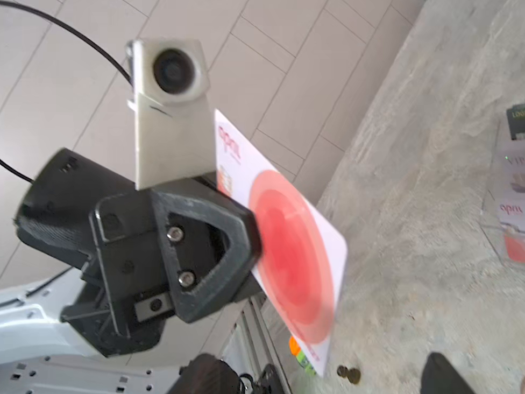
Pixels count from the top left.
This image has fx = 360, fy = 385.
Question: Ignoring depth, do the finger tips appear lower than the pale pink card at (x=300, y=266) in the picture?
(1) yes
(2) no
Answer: (1)

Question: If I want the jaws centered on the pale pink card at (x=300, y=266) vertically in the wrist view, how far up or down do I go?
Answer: 0.2 cm up

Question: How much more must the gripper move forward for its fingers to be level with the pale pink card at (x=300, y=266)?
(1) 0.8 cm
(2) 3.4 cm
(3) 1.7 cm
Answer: (2)

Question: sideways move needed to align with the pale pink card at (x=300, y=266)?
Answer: 0.6 cm to the left

